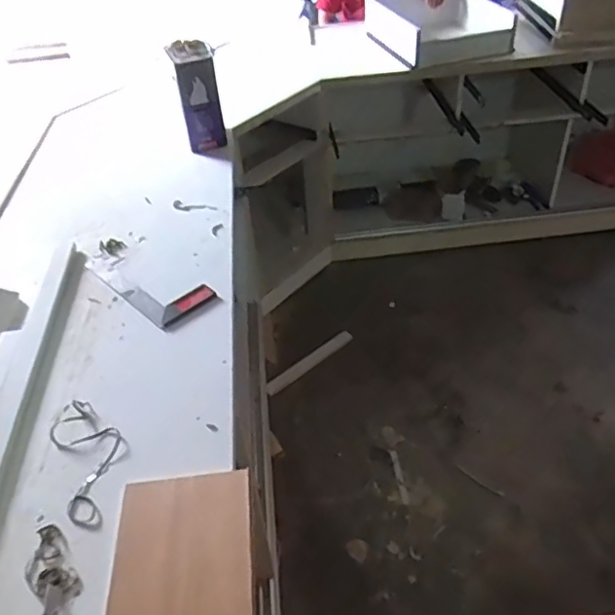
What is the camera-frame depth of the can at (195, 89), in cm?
152.7
